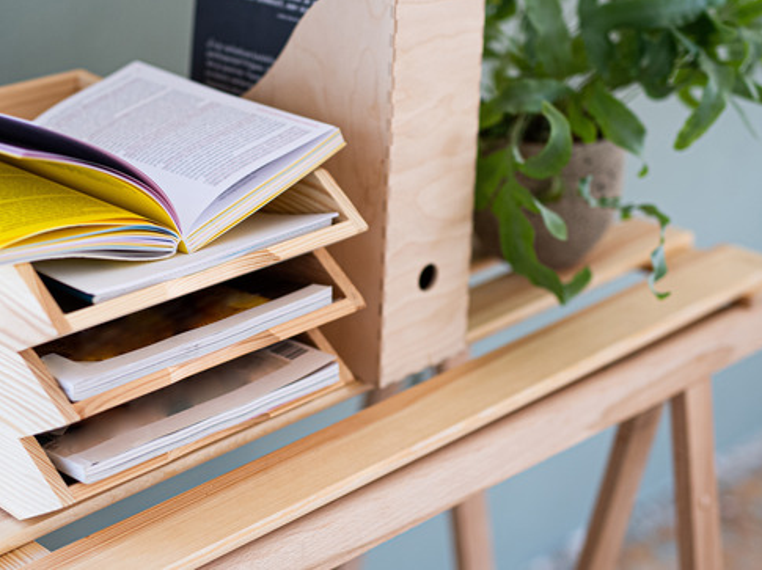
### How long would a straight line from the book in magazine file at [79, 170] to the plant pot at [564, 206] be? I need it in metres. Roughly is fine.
0.52 m

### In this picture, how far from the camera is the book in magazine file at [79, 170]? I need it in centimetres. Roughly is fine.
117 cm

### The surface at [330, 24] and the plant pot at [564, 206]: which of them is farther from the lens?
The plant pot at [564, 206]

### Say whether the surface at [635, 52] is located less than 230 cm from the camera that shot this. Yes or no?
Yes

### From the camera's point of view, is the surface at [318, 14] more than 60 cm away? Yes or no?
Yes

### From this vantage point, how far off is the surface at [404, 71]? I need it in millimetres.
1271 mm

